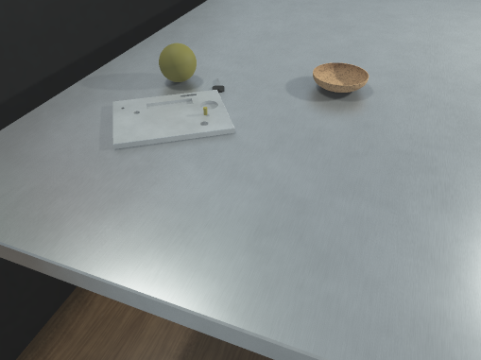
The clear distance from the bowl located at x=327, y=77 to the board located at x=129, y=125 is 165 mm.
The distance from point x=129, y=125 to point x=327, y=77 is 361 mm.
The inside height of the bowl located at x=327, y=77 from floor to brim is 22 mm.
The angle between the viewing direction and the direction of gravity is 51 degrees.
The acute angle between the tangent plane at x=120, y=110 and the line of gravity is 90 degrees.
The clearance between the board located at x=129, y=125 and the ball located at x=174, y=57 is 40 mm.
